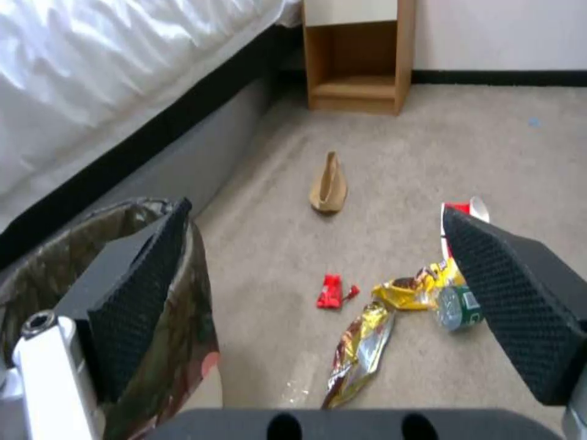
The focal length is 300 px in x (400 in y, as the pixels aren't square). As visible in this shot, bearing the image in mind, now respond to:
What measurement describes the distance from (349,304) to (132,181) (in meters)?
0.556

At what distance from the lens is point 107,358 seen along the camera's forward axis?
7.3 centimetres

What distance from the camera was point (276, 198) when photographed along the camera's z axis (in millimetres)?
912

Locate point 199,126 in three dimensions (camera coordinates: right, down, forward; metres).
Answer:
(-0.284, -0.212, 0.893)

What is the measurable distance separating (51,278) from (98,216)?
0.288 ft

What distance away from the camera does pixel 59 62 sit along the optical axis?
0.525 metres

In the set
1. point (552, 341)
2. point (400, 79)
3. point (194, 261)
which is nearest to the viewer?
point (552, 341)

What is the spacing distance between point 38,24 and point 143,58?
184 millimetres

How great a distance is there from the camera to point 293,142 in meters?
1.147

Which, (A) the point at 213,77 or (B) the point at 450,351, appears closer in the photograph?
(B) the point at 450,351

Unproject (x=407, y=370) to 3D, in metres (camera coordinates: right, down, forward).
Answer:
(0.194, 0.192, 0.507)

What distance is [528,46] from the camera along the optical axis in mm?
1129

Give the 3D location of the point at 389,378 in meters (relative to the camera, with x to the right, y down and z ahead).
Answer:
(0.161, 0.200, 0.502)

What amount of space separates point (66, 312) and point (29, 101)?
23.50 inches

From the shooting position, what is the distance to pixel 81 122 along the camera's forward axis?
56.8 centimetres

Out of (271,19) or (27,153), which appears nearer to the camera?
(27,153)

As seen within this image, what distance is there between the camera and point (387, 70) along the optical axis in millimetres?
1329

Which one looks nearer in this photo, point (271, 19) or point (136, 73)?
point (136, 73)

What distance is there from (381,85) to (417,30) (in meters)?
0.254

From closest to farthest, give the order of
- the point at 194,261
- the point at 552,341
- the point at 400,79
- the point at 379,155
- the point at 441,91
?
the point at 552,341
the point at 194,261
the point at 379,155
the point at 400,79
the point at 441,91

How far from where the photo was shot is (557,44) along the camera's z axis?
1091 millimetres

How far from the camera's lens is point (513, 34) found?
1.135 metres

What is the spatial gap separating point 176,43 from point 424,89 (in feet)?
3.456
